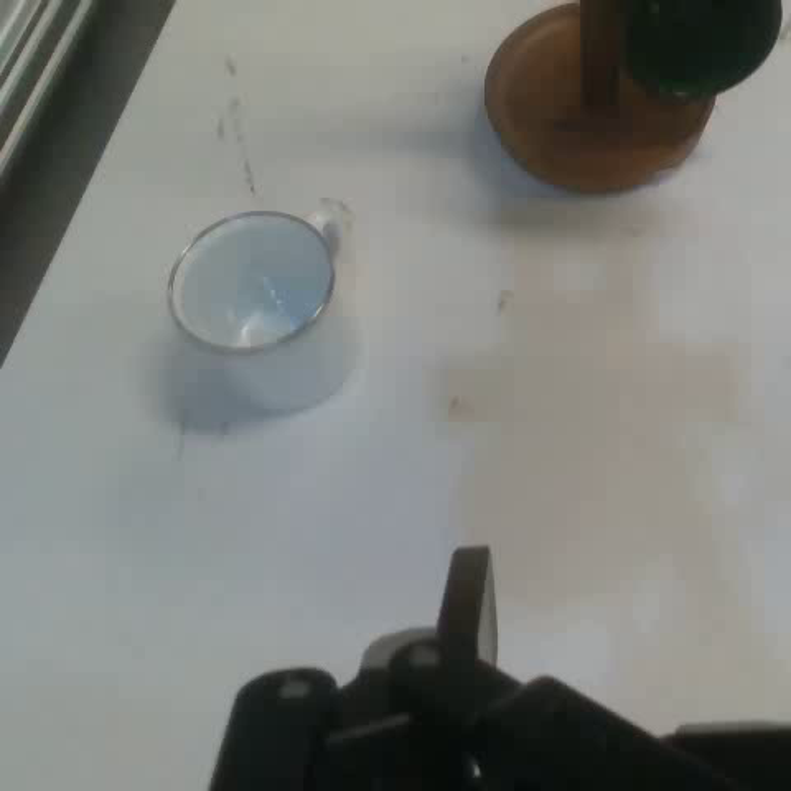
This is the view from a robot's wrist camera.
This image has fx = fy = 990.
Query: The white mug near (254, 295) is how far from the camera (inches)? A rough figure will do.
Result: Around 23in.
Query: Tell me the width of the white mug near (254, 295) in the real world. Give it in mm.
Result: I'd estimate 91mm.
